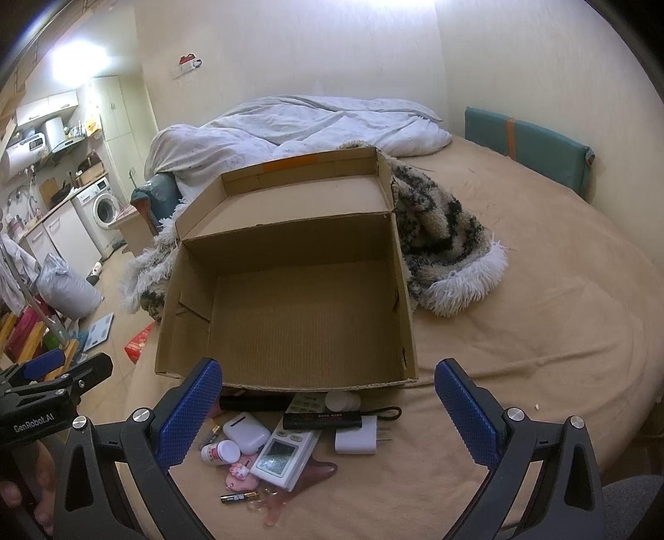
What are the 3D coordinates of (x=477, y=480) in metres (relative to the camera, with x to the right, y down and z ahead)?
(0.149, 0.196, 0.171)

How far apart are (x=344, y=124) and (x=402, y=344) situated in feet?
3.652

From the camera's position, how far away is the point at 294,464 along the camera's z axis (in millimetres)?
200

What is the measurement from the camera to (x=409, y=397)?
265 mm

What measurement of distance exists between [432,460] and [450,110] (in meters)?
2.020

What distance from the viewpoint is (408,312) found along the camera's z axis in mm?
224

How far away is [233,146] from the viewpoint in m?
0.558

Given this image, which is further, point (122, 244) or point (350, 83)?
point (122, 244)

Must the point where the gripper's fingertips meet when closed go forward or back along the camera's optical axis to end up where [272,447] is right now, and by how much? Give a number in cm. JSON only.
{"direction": "forward", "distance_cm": 9.4}

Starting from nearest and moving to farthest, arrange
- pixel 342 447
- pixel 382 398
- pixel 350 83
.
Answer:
pixel 342 447 → pixel 382 398 → pixel 350 83

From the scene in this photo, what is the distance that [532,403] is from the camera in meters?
0.211

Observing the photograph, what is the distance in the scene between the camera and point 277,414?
272 mm

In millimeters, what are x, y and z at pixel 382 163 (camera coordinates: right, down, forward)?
(77, -187, 346)

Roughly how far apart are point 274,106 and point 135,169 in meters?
2.489

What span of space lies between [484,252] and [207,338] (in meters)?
0.437

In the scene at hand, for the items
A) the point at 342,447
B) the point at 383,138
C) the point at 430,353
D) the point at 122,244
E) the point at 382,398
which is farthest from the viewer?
the point at 122,244

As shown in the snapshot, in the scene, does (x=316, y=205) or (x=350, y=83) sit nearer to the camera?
(x=316, y=205)

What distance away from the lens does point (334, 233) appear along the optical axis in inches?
12.06

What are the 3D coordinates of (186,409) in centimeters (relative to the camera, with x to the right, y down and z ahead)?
(-5.1, 4.3, 7.2)

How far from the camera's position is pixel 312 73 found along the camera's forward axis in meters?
1.229

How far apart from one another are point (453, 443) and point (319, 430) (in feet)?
0.479

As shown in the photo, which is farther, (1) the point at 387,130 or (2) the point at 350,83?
(2) the point at 350,83

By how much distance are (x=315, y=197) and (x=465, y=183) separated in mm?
633

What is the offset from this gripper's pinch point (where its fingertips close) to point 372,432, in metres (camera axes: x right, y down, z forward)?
(0.041, 0.109, 0.096)

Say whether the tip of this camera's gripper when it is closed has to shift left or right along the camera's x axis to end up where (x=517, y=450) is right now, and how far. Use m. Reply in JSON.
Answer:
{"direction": "right", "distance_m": 0.052}

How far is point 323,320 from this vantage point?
338 millimetres

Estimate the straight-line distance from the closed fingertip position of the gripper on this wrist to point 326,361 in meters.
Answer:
0.192
